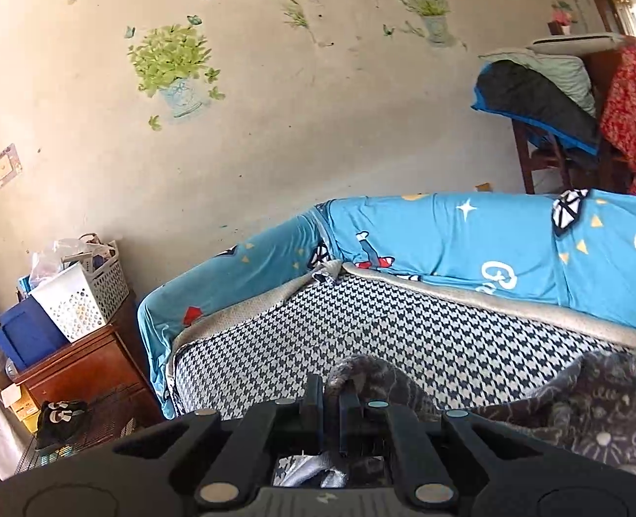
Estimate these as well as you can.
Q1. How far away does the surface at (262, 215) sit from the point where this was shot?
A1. approximately 1.461 m

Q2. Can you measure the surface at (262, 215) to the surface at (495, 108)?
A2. approximately 1.065 m

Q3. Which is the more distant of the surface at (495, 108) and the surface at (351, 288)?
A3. the surface at (495, 108)

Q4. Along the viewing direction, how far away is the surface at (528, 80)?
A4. approximately 1.179 m

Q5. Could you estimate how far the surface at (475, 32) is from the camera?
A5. approximately 1.534 m

